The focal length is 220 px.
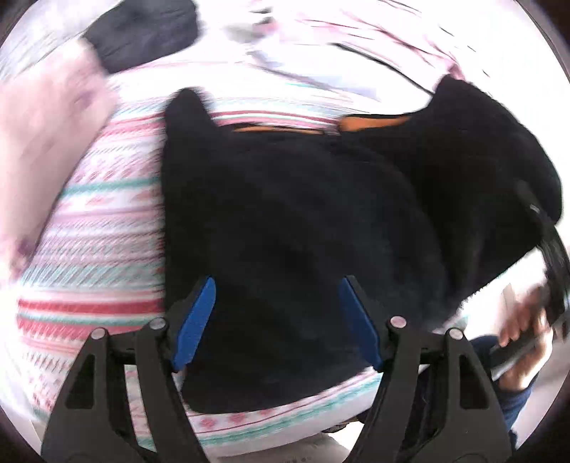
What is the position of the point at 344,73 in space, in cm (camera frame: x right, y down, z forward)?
(17.8, -41.7, 45.2)

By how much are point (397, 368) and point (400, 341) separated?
13 mm

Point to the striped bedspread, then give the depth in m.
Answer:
(106, 231), 0.182 m

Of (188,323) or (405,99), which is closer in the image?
(188,323)

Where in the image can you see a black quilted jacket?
[302, 220]

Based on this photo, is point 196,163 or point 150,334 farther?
point 196,163

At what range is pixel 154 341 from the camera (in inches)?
2.43

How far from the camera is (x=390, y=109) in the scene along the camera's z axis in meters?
0.491

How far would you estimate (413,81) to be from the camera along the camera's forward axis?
0.413 m

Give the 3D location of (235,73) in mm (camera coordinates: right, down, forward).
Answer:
(-103, -383, 429)

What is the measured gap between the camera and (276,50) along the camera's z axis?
16.34 inches

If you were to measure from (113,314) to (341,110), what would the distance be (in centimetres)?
56.2

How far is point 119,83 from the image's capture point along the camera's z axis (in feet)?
1.118

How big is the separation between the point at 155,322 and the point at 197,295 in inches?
1.06

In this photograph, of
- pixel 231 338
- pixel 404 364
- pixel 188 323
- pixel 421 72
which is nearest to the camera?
pixel 404 364

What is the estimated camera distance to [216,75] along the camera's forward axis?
0.411m

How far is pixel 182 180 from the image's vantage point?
18.2 centimetres

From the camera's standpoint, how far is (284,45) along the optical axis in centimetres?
40.6

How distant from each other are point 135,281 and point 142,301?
2.1 cm
